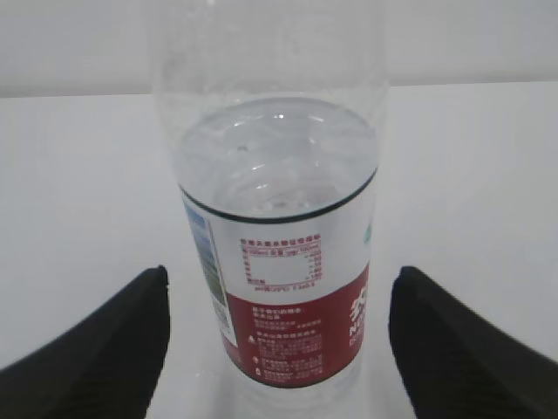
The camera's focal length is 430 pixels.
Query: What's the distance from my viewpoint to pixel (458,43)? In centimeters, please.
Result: 39.3 cm
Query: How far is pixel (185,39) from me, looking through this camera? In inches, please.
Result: 15.9 in
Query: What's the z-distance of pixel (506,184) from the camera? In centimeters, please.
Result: 29.9 cm
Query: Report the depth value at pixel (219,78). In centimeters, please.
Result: 42.8 cm
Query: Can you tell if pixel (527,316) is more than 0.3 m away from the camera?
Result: no
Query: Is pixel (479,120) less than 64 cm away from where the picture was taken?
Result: yes
